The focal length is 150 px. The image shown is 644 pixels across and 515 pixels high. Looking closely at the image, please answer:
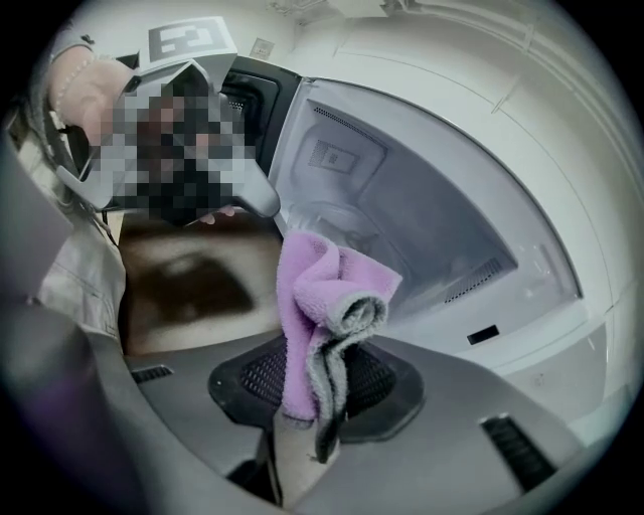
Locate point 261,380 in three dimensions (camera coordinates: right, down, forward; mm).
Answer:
(-35, 71, 68)

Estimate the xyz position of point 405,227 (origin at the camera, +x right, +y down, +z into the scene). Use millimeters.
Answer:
(204, -69, 347)

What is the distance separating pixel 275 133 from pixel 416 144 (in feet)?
0.65

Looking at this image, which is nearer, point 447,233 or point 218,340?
point 218,340

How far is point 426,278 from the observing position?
1.011 ft

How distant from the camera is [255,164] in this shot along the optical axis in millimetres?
91

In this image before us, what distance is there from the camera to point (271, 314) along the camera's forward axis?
19.8 cm

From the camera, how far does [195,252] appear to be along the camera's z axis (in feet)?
0.64

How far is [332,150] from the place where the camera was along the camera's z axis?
0.914 ft

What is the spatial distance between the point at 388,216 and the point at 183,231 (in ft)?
1.48

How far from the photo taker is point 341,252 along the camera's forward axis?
0.11 metres

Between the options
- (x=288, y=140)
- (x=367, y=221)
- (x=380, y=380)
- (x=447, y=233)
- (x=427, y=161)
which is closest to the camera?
(x=380, y=380)

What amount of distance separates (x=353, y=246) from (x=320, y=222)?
8.0 cm

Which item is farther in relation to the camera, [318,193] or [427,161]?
[318,193]

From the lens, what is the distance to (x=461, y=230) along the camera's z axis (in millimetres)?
238

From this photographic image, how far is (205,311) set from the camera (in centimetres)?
16.1

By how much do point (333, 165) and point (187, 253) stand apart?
0.33 metres

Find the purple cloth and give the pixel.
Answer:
[317, 292]
